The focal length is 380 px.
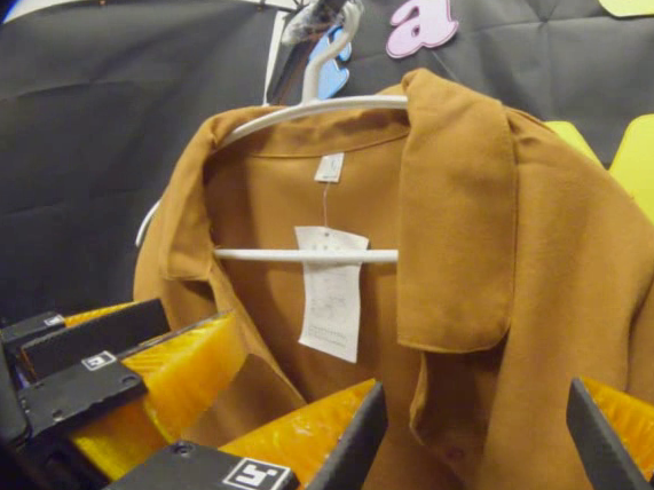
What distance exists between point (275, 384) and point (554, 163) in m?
0.250

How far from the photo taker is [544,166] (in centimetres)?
14.1

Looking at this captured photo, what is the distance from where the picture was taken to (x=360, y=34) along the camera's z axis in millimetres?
935

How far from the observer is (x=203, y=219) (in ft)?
0.802

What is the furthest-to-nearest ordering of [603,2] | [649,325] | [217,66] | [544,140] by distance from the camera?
1. [217,66]
2. [603,2]
3. [544,140]
4. [649,325]

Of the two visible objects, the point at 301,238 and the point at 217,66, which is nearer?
the point at 301,238

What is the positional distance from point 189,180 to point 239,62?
3.683ft

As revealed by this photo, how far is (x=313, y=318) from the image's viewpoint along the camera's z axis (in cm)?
25.1

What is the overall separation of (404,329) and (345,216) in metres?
0.096

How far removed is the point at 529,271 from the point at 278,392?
0.700 ft

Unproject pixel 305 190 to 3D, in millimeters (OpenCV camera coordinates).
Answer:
(-16, -40, 242)

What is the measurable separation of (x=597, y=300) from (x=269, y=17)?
1483mm

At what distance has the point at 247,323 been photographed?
246mm

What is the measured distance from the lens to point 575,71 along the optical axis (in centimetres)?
52.1

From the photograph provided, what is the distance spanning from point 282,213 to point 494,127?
0.153 metres

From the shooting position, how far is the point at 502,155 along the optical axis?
0.483ft

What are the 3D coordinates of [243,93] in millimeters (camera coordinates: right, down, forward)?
(-331, -557, 1139)

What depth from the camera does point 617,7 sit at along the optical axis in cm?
43.2

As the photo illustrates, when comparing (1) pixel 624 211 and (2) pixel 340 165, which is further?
(2) pixel 340 165

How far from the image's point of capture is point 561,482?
0.410 feet

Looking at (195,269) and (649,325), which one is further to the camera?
(195,269)

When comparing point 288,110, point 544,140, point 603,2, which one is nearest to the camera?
point 544,140

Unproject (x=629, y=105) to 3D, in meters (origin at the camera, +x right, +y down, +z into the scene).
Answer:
(0.511, -0.302, 0.446)
